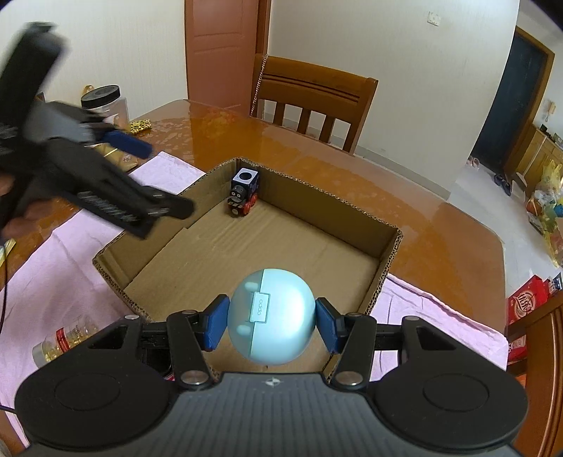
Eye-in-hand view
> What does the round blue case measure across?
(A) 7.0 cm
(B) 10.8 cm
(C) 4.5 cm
C
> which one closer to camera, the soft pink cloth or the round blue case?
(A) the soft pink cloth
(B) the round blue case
B
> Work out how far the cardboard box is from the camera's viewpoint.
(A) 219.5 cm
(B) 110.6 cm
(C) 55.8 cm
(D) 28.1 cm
D
